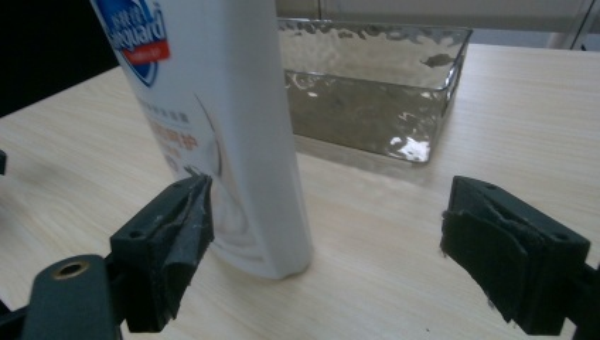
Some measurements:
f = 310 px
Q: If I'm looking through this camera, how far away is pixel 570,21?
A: That's 122.7 cm.
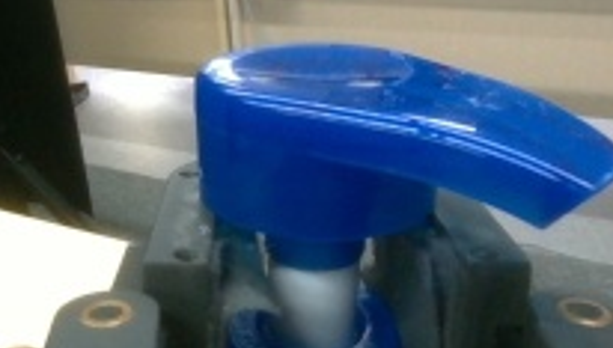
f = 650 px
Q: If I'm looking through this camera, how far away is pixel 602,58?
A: That's 136.3 cm.
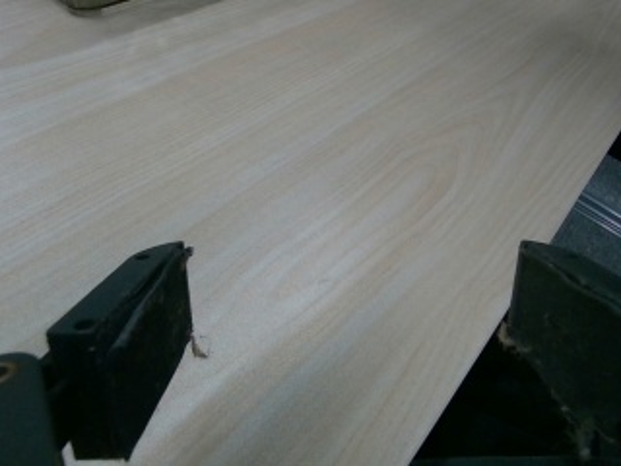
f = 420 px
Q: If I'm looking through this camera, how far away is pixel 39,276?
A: That's 14.0 cm.
